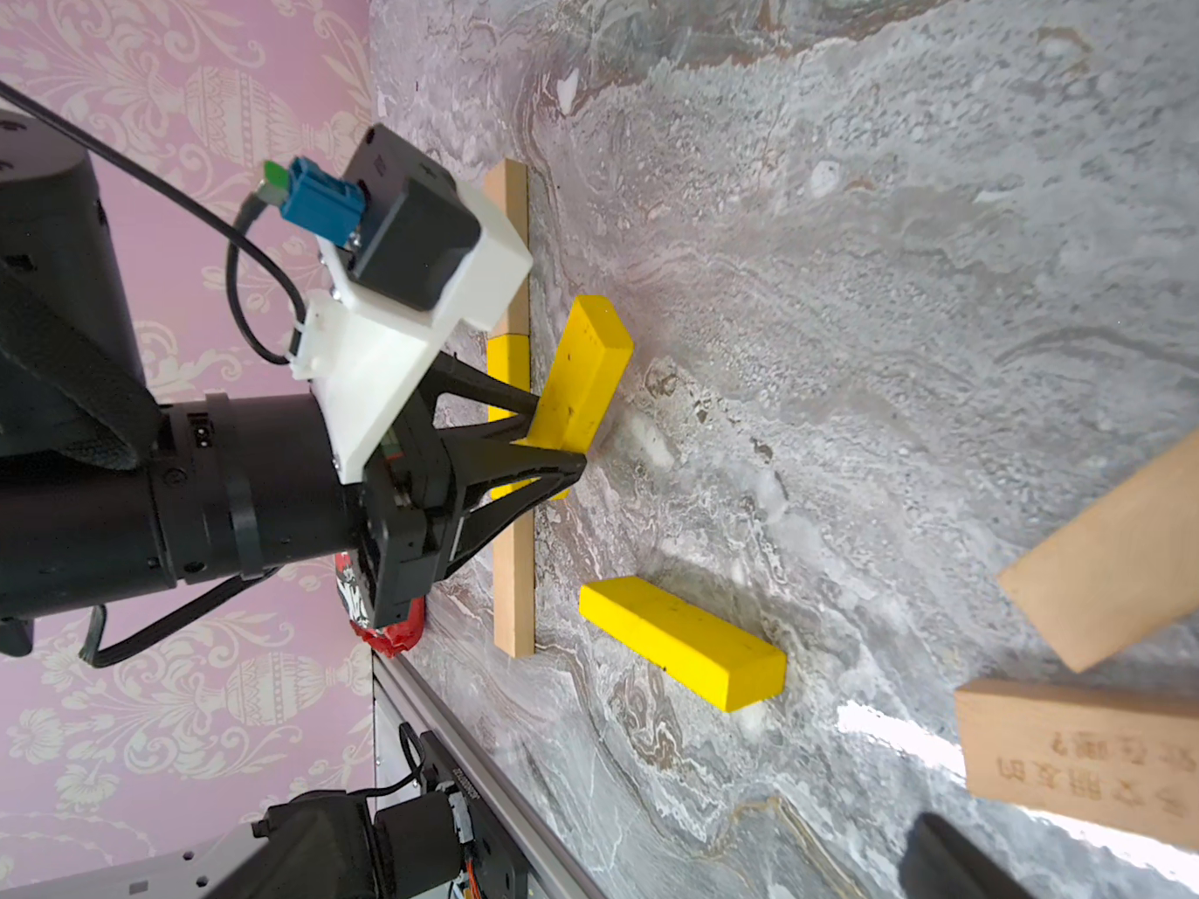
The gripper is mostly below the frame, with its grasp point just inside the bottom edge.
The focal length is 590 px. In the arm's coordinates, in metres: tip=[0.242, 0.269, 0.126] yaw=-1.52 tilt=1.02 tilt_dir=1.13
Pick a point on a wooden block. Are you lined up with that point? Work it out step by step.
Wooden block: at (1131, 777)
Spot straight below the gripper: (959, 703)
Offset right in the image ≈ 0.040 m
Offset up in the image ≈ 0.000 m
Image right, in the arm's axes = (cos(yaw), sin(yaw)) = (cos(-1.52), sin(-1.52)) = (0.051, -0.999)
Image up, in the arm's axes = (-sin(yaw), cos(yaw)) = (0.999, 0.051)
Move = offset right · image right + offset up · image up = 0.040 · (0.051, -0.999) + 0.000 · (0.999, 0.051) = (0.002, -0.040) m
Target = tip + move = (0.242, 0.269) + (0.002, -0.040) = (0.244, 0.229) m
Distance to move = √(0.002² + (-0.040)²) = 0.040 m
Lined up (within 0.02 m)? 0.040 ≥ 0.02, so no
